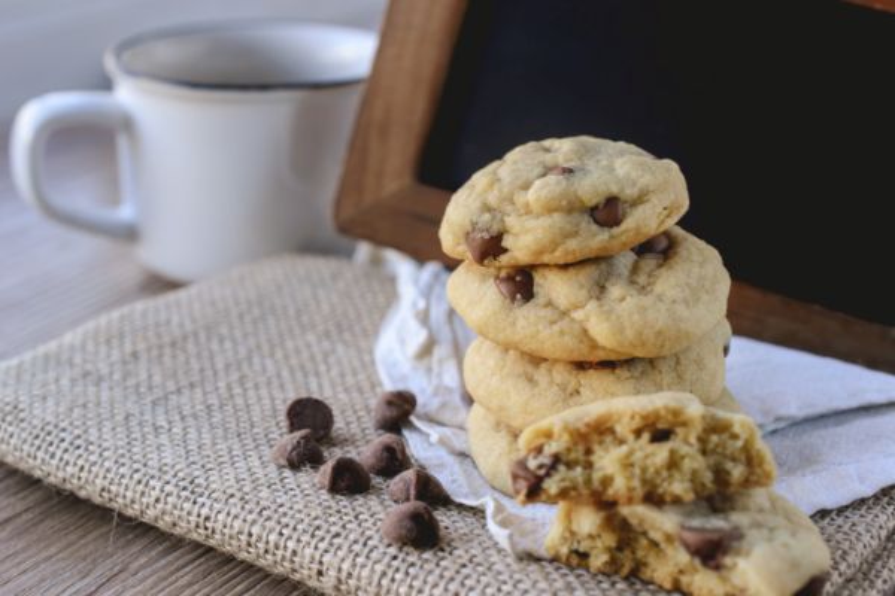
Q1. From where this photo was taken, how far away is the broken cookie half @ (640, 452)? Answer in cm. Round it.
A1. 35

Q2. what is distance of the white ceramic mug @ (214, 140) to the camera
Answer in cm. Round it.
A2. 51

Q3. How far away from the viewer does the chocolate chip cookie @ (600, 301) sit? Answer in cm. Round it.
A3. 37

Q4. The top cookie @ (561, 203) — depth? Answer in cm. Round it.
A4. 37

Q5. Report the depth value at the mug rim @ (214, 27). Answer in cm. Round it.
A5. 56

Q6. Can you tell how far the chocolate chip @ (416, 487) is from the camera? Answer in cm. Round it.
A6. 39

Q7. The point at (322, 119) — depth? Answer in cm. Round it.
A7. 52

